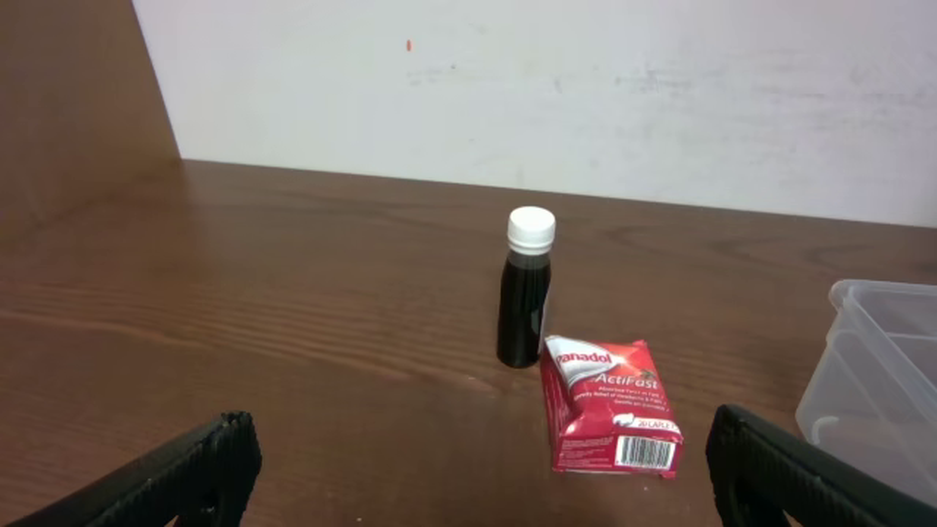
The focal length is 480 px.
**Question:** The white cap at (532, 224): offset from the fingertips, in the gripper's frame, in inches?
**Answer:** 1.5 right, 1.4 down, 8.2 forward

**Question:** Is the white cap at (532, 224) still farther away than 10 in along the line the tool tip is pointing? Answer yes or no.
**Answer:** No.

